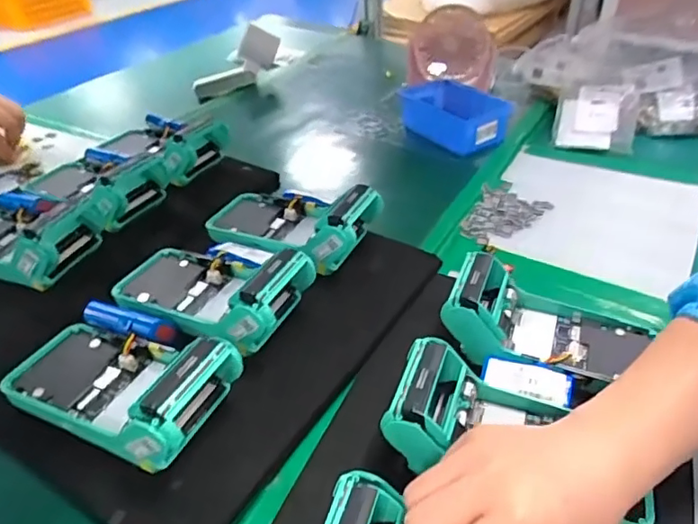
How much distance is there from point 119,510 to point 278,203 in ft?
1.087

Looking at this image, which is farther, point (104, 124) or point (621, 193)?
point (104, 124)

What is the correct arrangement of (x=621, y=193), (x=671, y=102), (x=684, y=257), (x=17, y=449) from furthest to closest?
(x=671, y=102) → (x=621, y=193) → (x=684, y=257) → (x=17, y=449)

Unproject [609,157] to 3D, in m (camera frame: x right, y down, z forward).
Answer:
(0.359, -0.144, 0.723)

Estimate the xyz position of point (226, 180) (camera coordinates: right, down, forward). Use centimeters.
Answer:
(-15.5, -10.3, 69.7)

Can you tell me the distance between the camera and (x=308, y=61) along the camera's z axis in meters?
1.061

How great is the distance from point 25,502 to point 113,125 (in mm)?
1407

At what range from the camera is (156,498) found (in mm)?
351

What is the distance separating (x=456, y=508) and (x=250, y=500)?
0.538 ft

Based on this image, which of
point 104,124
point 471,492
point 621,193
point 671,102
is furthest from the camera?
point 104,124

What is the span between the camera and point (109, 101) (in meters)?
1.514

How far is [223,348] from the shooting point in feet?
1.192

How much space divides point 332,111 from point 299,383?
1.857 ft

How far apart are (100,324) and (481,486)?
328 millimetres

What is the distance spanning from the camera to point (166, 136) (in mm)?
717

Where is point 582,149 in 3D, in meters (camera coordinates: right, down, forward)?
(0.332, -0.159, 0.747)

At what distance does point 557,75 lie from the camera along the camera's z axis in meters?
0.825

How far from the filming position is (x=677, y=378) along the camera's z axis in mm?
306

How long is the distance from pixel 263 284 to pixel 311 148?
48.6 centimetres

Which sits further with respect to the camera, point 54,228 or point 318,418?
point 54,228

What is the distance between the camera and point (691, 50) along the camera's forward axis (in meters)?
0.763

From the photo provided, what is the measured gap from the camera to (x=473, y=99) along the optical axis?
2.424 feet

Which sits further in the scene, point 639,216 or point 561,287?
point 639,216
